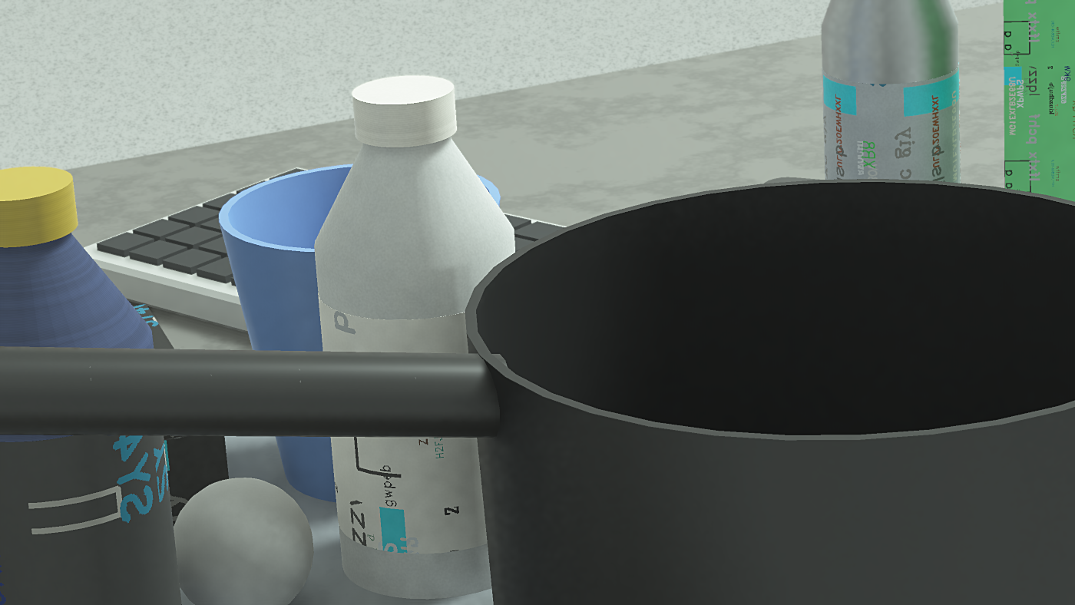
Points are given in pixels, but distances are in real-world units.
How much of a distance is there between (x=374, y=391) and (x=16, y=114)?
4153 millimetres

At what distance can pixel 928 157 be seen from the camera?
1.11 meters

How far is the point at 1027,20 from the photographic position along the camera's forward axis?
3.507 ft

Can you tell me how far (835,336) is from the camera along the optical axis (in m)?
0.93

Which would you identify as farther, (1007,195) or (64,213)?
(1007,195)

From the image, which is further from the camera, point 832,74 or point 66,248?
point 832,74

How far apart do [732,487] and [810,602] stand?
35 mm

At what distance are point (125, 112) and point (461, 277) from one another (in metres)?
3.98

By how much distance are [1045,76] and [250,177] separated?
403 mm

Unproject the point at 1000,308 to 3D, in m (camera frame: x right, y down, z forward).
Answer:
(0.137, 0.002, 0.913)

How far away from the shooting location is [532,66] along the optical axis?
4.94m

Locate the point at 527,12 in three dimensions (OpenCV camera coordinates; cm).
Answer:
(-1.8, -49.2, 525.6)

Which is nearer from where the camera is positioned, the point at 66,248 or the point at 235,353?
the point at 235,353

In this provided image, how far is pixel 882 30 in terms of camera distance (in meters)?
1.09

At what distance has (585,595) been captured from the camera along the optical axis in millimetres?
783

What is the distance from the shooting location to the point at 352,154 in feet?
4.48

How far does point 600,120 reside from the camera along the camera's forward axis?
1.39 metres

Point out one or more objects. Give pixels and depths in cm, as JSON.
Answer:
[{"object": "ball", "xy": [243, 544], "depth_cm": 90.2}]
